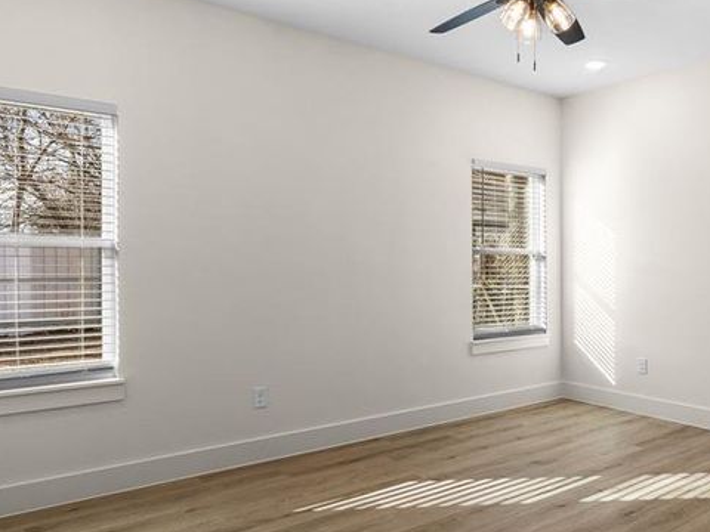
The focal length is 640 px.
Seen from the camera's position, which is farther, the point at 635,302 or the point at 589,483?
the point at 635,302

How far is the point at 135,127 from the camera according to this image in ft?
12.1

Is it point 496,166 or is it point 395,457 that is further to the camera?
point 496,166

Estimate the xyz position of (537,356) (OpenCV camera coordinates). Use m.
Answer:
(1.62, 0.80, 5.42)

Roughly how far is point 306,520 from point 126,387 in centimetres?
126

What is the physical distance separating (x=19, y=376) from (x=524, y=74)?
3.92 m

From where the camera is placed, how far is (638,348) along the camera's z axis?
16.0ft

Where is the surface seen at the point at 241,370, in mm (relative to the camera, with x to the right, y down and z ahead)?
(-655, 628, 3998)

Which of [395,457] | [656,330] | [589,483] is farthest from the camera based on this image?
[656,330]

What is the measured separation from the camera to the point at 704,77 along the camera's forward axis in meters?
4.37

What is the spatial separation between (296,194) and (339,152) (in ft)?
1.44

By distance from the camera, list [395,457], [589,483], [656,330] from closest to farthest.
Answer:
[589,483] < [395,457] < [656,330]

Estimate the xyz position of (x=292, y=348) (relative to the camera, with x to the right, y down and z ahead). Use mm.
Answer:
(-376, 523, 4179)

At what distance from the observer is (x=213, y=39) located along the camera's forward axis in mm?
3917

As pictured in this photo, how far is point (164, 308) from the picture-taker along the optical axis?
3760 millimetres

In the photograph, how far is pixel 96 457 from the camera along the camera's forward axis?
3.58 meters

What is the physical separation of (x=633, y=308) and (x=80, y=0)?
4.28 metres

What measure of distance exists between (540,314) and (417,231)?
159 cm

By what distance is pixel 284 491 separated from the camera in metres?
3.51

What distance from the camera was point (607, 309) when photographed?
203 inches

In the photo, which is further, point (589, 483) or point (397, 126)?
point (397, 126)

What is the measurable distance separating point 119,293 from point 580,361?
3745 millimetres

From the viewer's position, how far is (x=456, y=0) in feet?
11.9
